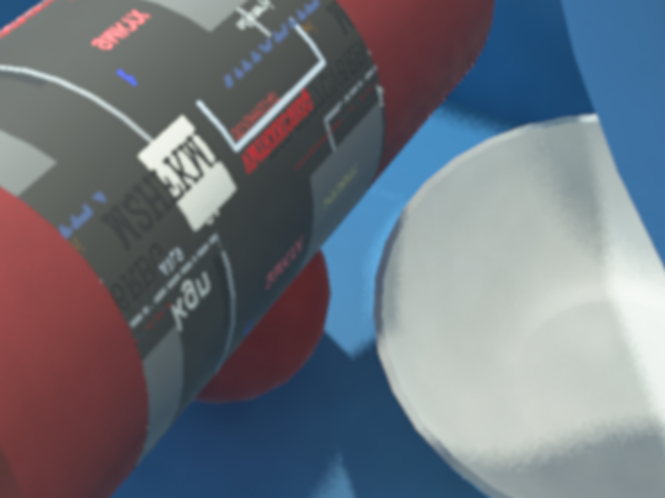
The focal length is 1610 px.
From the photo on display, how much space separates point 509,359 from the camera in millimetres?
562

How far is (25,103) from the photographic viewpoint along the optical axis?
1.057 ft

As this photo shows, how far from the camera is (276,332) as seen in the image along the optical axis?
50.9 cm

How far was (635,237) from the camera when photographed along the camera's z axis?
585 millimetres

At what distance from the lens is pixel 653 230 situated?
254mm

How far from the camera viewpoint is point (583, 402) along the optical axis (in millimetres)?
551

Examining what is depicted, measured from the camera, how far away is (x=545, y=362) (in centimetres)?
56.1

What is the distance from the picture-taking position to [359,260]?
595mm
